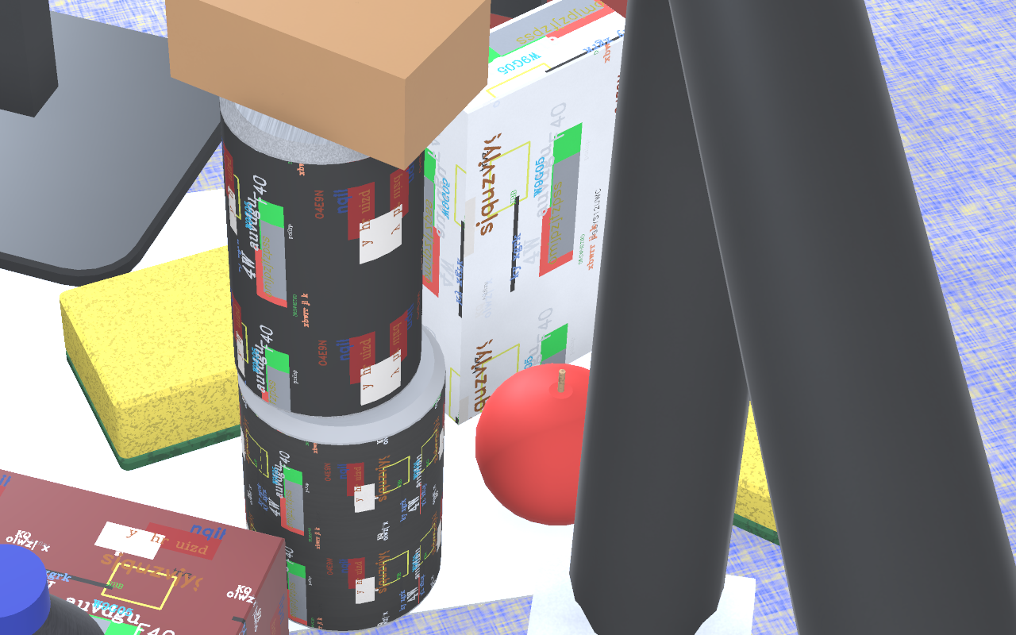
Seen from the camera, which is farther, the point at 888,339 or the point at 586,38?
the point at 586,38

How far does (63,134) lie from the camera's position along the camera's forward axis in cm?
110.5

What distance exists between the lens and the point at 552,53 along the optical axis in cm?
90.9

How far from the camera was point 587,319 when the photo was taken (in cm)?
101.1

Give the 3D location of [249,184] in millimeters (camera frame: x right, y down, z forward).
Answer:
(-82, -42, 773)

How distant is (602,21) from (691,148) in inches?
12.59

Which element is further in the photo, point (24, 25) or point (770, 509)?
point (24, 25)

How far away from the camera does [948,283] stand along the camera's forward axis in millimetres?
1069

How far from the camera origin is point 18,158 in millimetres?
1092

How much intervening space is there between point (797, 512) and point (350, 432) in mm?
375

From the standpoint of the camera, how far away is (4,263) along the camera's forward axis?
3.434 feet

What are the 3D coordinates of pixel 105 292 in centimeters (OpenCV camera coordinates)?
(-16.4, -1.0, 98.8)

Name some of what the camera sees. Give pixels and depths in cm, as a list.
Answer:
- can [352,500]: 85.7 cm

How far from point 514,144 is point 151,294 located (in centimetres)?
17.6

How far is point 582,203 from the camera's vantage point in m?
0.961

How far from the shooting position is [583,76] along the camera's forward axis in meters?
0.914

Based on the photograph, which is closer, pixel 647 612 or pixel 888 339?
pixel 888 339

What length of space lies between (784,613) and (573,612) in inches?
9.92
